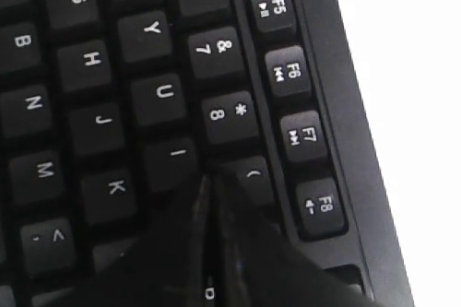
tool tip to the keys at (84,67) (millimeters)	58
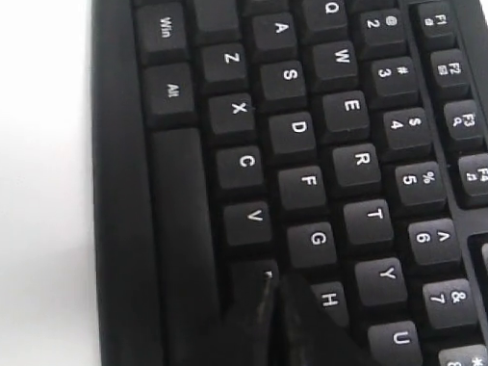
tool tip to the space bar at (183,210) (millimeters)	52
